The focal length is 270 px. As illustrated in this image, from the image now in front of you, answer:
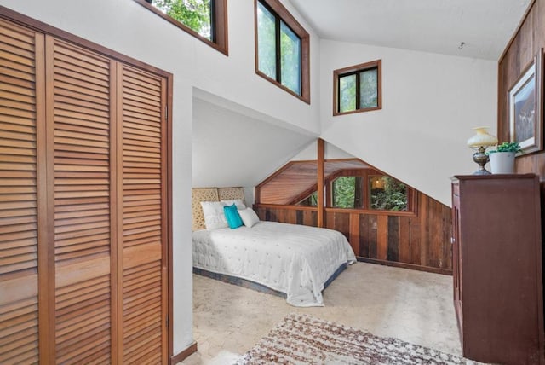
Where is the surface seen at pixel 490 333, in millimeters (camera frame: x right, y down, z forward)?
(1507, 1043, 1883)

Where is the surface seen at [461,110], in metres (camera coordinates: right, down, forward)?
(2.15, -0.81, 3.09)

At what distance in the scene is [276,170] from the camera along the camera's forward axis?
4.85 meters

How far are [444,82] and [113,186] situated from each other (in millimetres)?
3540

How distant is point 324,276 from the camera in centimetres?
312

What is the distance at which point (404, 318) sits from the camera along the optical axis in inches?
98.3

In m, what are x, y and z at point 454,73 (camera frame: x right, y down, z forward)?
(2.08, -1.24, 3.12)

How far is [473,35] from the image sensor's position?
2.48m

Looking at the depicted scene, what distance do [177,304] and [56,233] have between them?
35.4 inches

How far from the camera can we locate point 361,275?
3574 mm

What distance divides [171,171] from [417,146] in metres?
2.93

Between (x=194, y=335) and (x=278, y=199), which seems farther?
(x=278, y=199)

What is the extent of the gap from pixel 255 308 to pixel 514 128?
2850 millimetres

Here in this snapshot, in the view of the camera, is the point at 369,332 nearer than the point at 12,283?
No

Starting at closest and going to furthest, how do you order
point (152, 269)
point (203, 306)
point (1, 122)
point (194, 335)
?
point (1, 122) < point (152, 269) < point (194, 335) < point (203, 306)

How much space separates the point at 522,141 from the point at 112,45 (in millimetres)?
2903

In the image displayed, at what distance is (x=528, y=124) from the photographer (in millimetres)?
1996

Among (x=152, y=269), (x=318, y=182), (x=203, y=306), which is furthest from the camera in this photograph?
(x=318, y=182)

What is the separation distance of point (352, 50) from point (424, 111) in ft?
4.40

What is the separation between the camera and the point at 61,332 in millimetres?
1291

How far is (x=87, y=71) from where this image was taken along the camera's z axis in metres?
1.38

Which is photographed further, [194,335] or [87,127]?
[194,335]

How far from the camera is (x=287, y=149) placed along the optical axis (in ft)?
14.4
